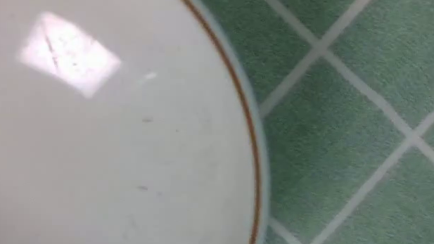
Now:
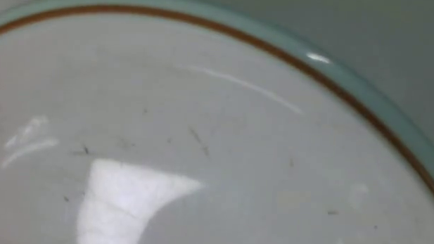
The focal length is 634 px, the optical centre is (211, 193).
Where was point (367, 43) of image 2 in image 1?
out of view
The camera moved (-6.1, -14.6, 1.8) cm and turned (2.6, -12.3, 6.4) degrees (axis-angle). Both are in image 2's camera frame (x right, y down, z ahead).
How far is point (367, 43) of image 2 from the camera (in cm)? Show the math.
Match in image 1: out of view, so can't triangulate
Estimated depth ≈ 15.8 cm
